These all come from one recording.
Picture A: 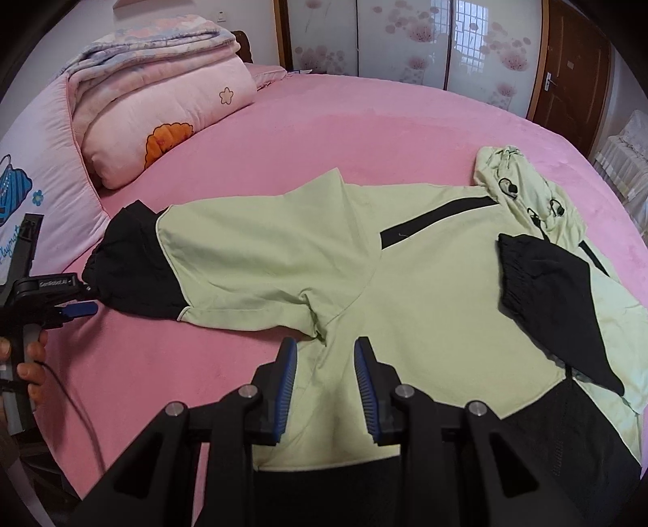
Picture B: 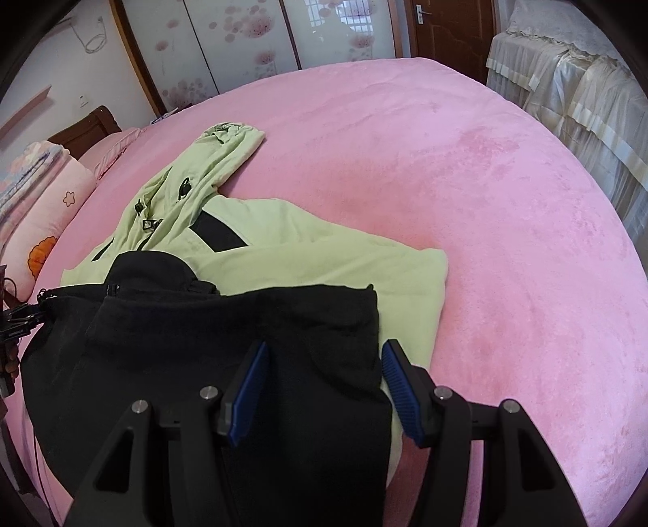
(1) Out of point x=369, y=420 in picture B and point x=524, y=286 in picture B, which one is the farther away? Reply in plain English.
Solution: Point x=524, y=286 in picture B, I'd say.
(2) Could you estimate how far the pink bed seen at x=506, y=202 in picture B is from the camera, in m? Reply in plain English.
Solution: That's 0.181 m.
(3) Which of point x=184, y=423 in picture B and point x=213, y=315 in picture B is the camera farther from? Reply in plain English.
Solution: Point x=213, y=315 in picture B lies farther out.
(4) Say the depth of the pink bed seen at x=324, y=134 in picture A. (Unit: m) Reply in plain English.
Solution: Looks like 0.460 m.
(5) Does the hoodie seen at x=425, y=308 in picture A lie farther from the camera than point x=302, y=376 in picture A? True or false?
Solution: true
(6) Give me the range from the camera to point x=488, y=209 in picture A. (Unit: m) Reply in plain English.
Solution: Somewhere near 0.275 m.
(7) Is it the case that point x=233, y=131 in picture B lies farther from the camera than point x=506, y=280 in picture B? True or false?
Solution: true
